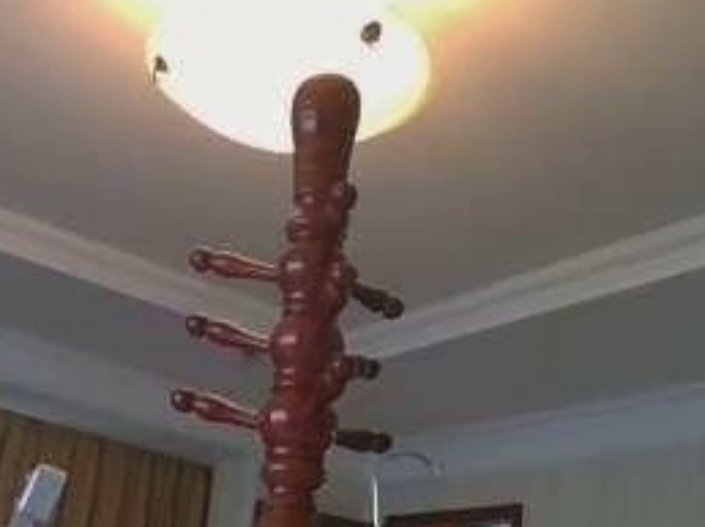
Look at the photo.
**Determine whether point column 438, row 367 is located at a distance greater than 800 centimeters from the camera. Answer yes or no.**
No

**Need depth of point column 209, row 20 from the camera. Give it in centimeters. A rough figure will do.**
Around 212 centimeters

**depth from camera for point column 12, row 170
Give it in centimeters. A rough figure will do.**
Around 364 centimeters

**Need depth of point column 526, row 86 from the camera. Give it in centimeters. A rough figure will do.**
Around 294 centimeters

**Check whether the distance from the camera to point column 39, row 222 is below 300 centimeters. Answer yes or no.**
No

